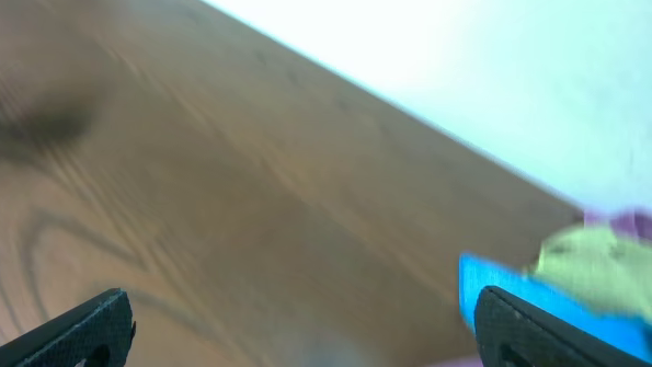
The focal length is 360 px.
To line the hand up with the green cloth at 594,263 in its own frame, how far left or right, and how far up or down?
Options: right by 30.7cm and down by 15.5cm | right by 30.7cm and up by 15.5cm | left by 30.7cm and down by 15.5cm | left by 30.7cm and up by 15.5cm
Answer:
right by 30.7cm and down by 15.5cm
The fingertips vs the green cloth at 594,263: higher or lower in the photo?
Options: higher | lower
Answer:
lower
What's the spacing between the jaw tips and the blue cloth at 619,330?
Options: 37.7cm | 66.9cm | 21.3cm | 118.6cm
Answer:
37.7cm
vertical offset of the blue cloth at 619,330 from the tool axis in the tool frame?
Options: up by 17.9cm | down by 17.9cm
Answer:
down by 17.9cm
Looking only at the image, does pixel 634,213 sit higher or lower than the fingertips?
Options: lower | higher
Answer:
higher
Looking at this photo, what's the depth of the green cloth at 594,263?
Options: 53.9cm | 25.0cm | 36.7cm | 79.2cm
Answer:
36.7cm
